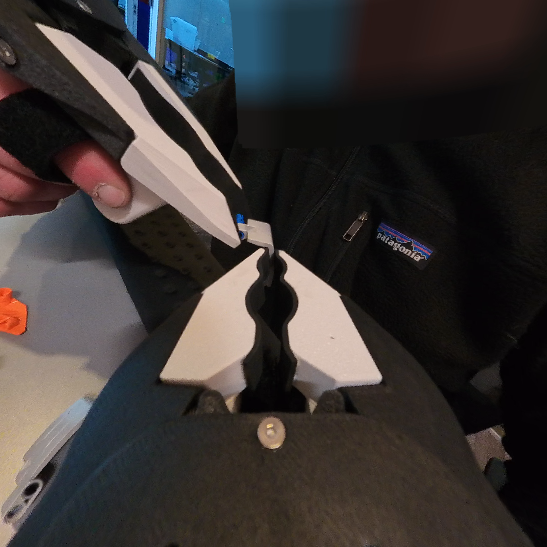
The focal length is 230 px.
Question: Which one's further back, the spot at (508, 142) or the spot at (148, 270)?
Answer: the spot at (148, 270)

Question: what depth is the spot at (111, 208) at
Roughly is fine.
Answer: around 12 cm

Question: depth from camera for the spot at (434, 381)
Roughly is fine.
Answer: around 18 cm

